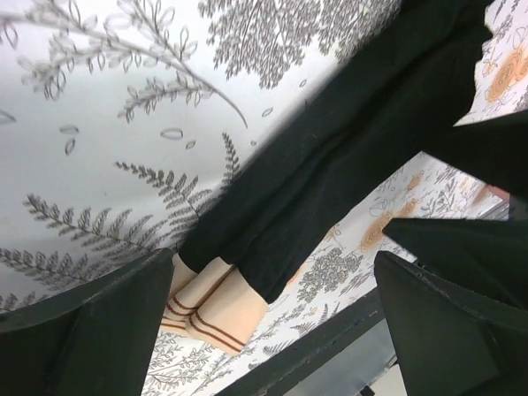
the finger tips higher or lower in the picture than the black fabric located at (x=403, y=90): lower
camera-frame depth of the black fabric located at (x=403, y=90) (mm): 174
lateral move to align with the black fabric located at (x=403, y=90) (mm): 65 to the right
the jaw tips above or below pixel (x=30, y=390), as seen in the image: above
